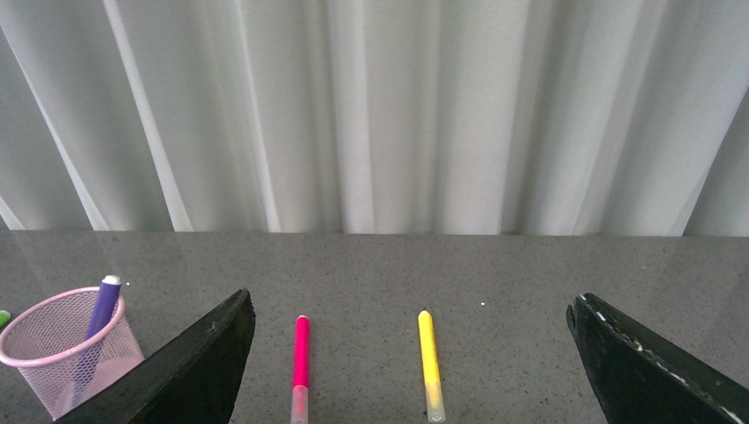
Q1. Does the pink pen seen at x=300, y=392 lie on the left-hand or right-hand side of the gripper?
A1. Left for the pink pen seen at x=300, y=392.

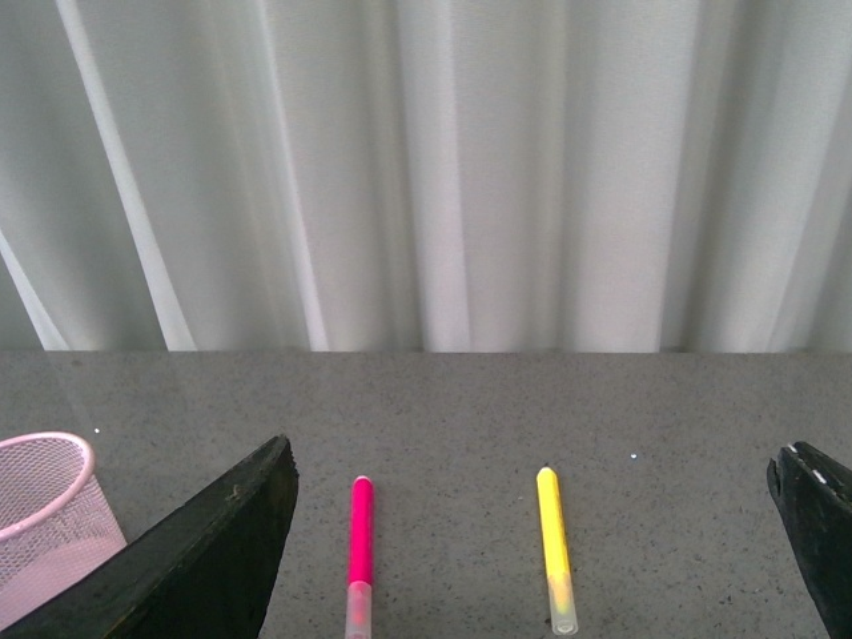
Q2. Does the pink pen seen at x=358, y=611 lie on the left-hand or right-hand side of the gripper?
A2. Left for the pink pen seen at x=358, y=611.

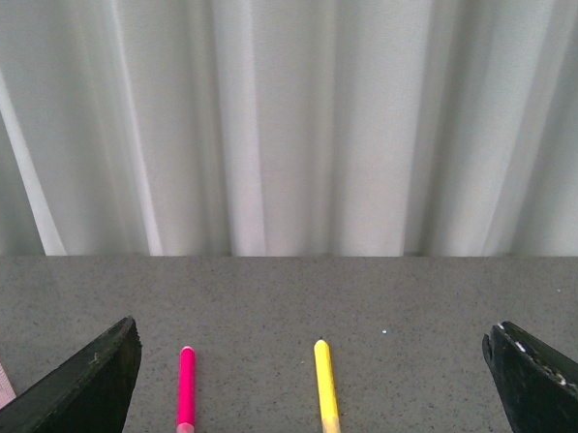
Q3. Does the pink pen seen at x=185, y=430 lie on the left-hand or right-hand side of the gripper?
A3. Left for the pink pen seen at x=185, y=430.

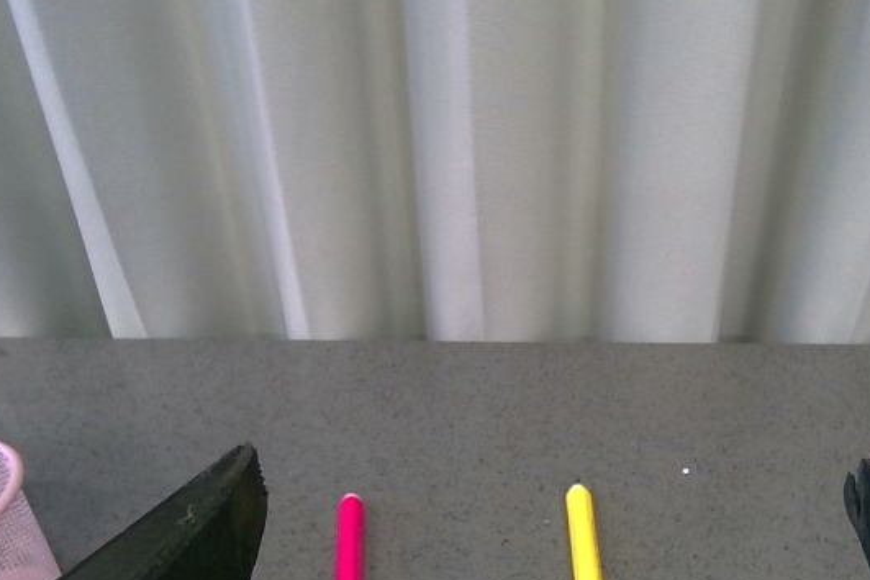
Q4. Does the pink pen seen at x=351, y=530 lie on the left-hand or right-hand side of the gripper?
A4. Left for the pink pen seen at x=351, y=530.

